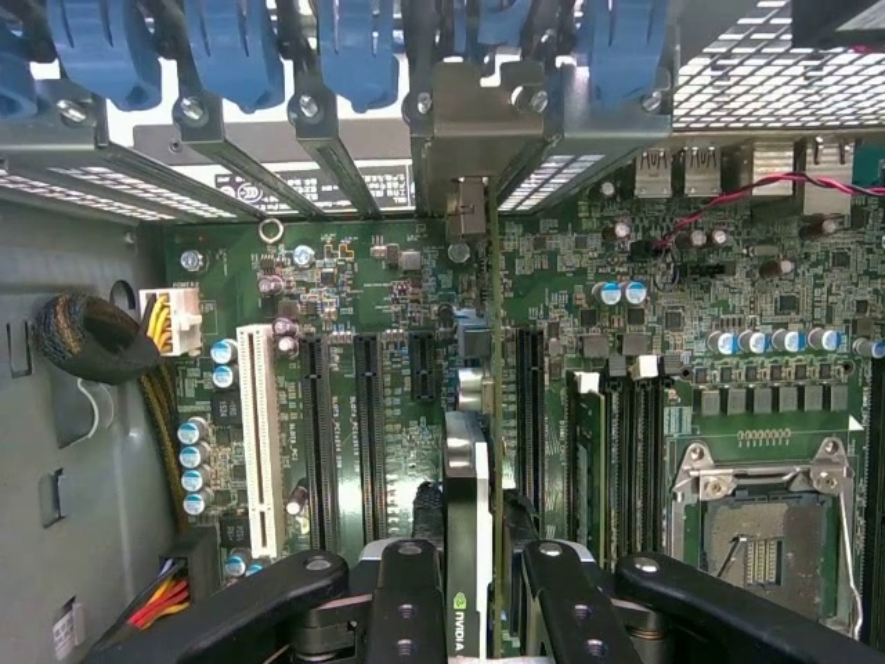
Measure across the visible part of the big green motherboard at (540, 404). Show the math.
Physical span ≈ 27.7 cm
Endpoints: (179, 394), (870, 415)
Span in the image = √((870 − 179)² + (415 − 394)²) = 691 px
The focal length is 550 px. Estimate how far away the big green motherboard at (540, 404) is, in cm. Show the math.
Distance = focal length × physical span ÷ span in the image = 550 × 27.7 ÷ 691 = 22.0 cm
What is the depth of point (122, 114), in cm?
9.6
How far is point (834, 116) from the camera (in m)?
0.164
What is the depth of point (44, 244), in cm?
15.1
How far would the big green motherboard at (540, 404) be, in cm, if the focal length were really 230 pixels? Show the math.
Distance = focal length × physical span ÷ span in the image = 230 × 27.7 ÷ 691 = 9.2 cm
